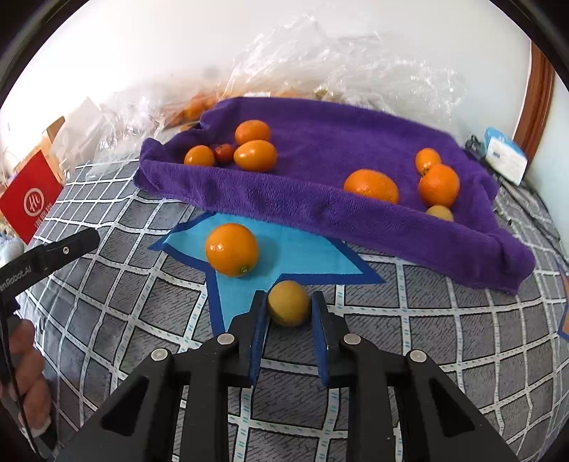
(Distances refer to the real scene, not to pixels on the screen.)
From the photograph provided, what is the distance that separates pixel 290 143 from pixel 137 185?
178 mm

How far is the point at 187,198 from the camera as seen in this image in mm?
177

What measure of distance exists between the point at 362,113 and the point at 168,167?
247 mm

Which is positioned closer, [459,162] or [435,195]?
[435,195]

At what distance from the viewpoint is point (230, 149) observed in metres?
0.205

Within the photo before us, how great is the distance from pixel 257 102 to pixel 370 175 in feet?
0.779

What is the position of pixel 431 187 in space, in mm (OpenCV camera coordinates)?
(119, -46, 150)

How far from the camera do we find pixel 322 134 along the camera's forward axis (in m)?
0.253

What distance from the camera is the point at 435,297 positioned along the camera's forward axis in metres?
0.122

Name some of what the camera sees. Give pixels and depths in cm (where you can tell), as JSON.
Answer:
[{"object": "orange", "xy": [232, 250], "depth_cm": 12.3}, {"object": "white-blue box", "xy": [505, 155]}, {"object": "purple towel", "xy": [356, 142], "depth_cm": 24.0}, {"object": "small yellow fruit", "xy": [288, 302], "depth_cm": 10.9}]

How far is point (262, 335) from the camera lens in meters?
0.091

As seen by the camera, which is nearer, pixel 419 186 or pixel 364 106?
pixel 419 186

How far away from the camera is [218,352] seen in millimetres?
69

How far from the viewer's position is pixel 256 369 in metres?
0.071

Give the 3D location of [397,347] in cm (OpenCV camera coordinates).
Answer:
(6.3, 6.0, 10.5)

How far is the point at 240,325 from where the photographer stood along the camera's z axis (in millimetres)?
88

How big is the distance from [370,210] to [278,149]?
142mm
